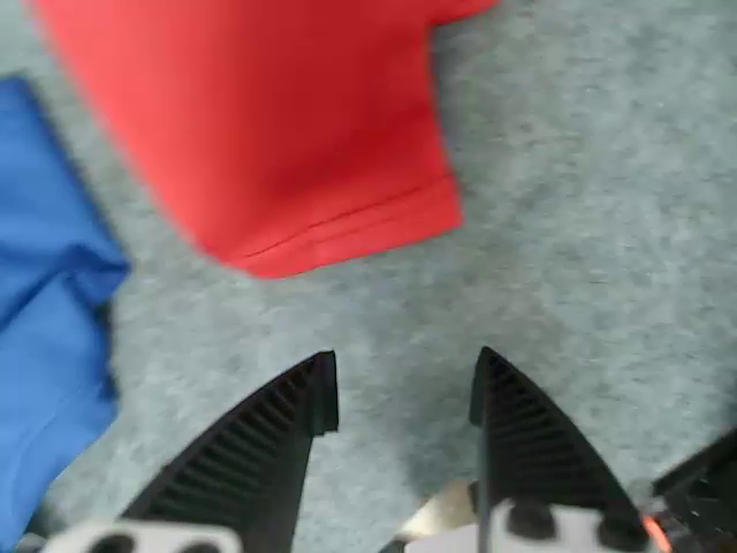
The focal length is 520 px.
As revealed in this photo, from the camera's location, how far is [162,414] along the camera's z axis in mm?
220

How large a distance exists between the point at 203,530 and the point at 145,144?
149mm

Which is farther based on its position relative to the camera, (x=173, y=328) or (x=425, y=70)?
(x=173, y=328)

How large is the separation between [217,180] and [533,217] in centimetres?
11.7

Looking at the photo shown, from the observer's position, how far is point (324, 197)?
0.189m

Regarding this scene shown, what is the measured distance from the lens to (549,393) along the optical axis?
0.694 ft

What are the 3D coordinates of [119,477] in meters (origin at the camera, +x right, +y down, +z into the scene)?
(-0.109, 0.088, 0.229)

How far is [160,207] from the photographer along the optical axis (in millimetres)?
200

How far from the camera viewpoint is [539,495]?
0.269 ft

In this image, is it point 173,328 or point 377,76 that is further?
point 173,328

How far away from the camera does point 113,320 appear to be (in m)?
0.212

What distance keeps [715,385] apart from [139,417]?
0.776 feet

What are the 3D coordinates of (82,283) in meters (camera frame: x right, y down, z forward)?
(-0.107, 0.003, 0.196)

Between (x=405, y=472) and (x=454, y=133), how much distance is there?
0.141 m

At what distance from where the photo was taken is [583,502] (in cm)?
8.0

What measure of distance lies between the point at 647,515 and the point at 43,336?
250mm

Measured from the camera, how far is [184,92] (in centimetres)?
18.1

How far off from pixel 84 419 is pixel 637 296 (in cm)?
21.9

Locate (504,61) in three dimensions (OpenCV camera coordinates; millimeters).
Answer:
(48, -76, 183)

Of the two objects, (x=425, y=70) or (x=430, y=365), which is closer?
(x=425, y=70)

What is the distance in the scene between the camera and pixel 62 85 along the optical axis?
191 mm
